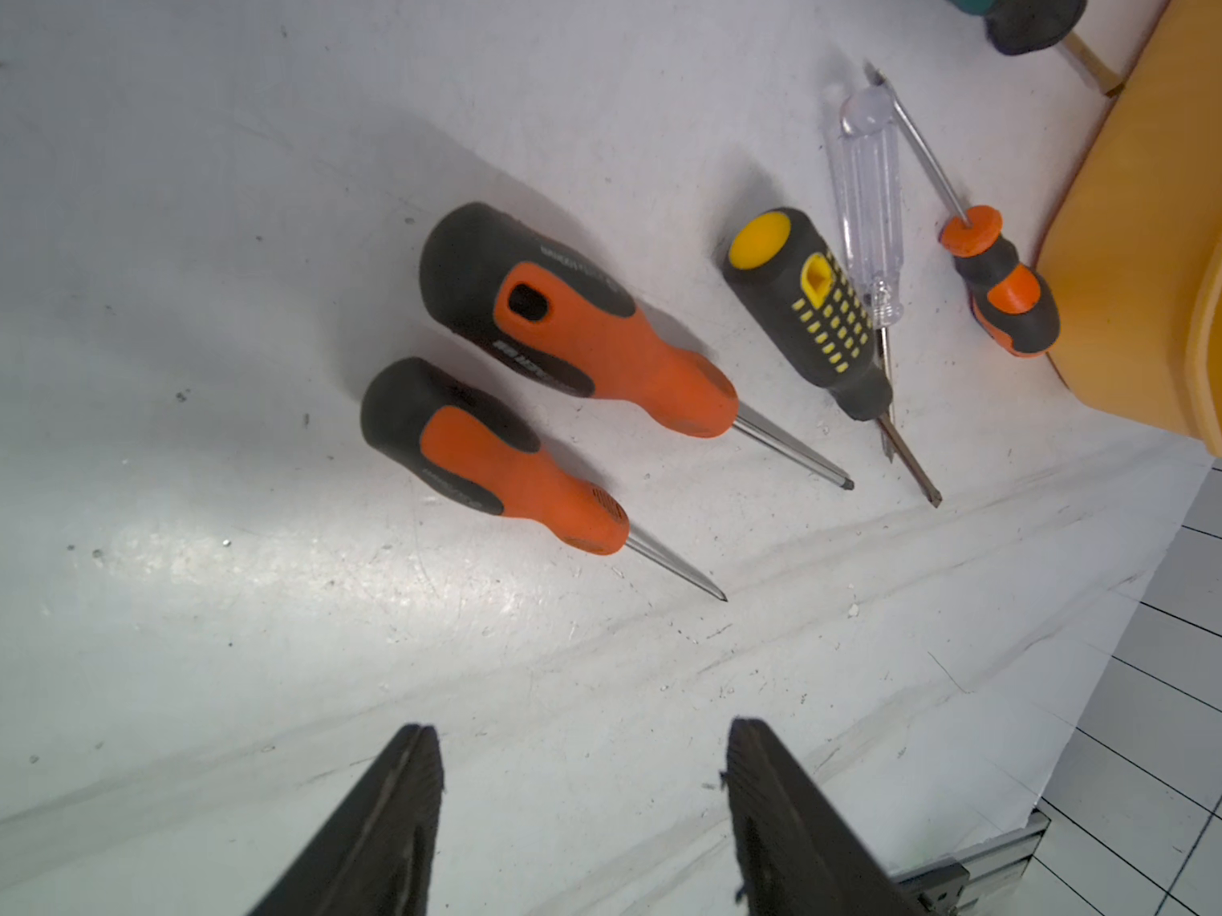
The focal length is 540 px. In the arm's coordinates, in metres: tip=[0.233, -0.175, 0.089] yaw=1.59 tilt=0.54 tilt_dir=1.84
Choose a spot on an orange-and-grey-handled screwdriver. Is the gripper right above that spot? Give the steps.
Orange-and-grey-handled screwdriver: pixel (432, 423)
Going straight down, the gripper lands at: (439, 546)
Error right in the picture ≈ -0.006 m
Error up in the picture ≈ 0.043 m
Picture right, in the arm's axes = (cos(yaw), sin(yaw)) = (cos(1.59), sin(1.59)) = (-0.019, 1.000)
Picture up, in the arm's axes = (-sin(yaw), cos(yaw)) = (-1.000, -0.019)
Move = error right · picture right + error up · picture up = -0.006 · (-0.019, 1.000) + 0.043 · (-1.000, -0.019) = (-0.043, -0.007) m
Target = tip + move = (0.233, -0.175) + (-0.043, -0.007) = (0.190, -0.182) m
Length of the move = √((-0.043)² + (-0.007)²) = 0.044 m
Lined up (within 0.02 m)? 0.044 ≥ 0.02, so no
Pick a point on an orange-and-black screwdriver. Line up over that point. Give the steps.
Orange-and-black screwdriver: pixel (1010, 292)
Going straight down, the gripper lands at: (439, 546)
Error right in the picture ≈ 0.231 m
Error up in the picture ≈ 0.059 m
Picture right, in the arm's axes = (cos(yaw), sin(yaw)) = (cos(1.59), sin(1.59)) = (-0.019, 1.000)
Picture up, in the arm's axes = (-sin(yaw), cos(yaw)) = (-1.000, -0.019)
Move = error right · picture right + error up · picture up = 0.231 · (-0.019, 1.000) + 0.059 · (-1.000, -0.019) = (-0.063, 0.230) m
Target = tip + move = (0.233, -0.175) + (-0.063, 0.230) = (0.170, 0.055) m
Length of the move = √((-0.063)² + 0.230²) = 0.238 m
Lined up before moving (within 0.02 m)? 0.238 ≥ 0.02, so no
